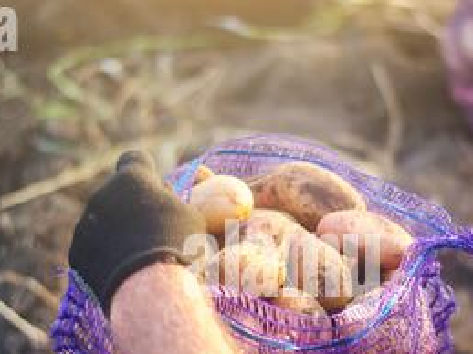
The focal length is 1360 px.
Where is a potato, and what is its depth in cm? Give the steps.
Pixel: (305, 192)
Edges: (249, 183), (366, 203)
Apparent size = sqrt((366 - 249)^2 + (203 - 183)^2) = 119 px
True size ≈ 10.5 cm
Depth = focal length * true size / apparent size = 1360 * 10.5 / 119 = 120.0 cm
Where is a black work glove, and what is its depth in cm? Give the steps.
Pixel: (130, 227)
Edges: (86, 281), (165, 183)
Apparent size = sqrt((165 - 86)^2 + (281 - 183)^2) = 126 px
True size ≈ 9.3 cm
Depth = focal length * true size / apparent size = 1360 * 9.3 / 126 = 100.4 cm
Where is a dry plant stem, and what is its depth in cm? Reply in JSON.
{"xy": [66, 177], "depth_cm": 172.3}
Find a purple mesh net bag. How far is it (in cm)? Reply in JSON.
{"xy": [282, 347], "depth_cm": 105.0}
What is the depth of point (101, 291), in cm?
99.1
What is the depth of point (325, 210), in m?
1.20
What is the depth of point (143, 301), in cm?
96.1
